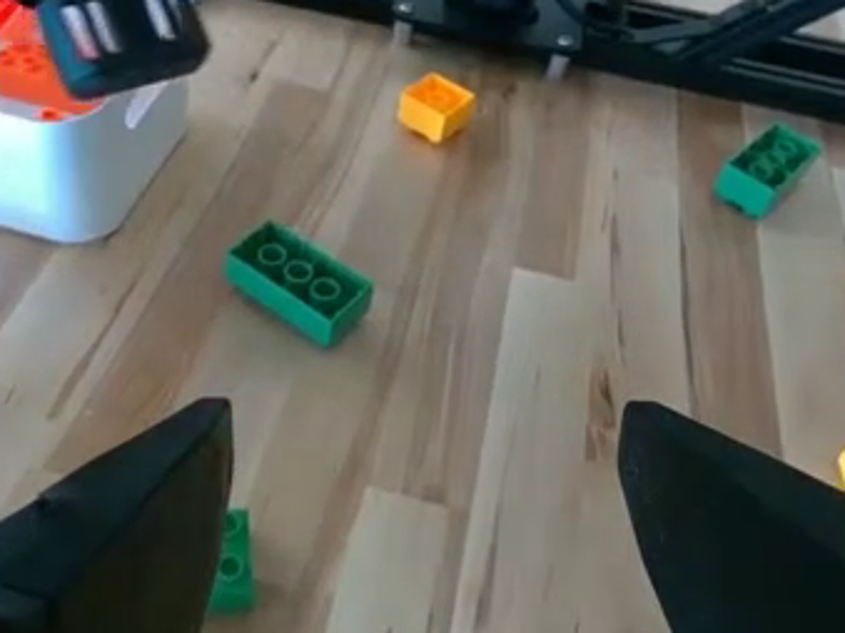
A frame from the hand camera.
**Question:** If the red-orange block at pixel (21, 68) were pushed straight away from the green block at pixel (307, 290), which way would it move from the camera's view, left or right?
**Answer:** left

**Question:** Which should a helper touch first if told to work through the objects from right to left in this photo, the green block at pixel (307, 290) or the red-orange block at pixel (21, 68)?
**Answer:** the green block

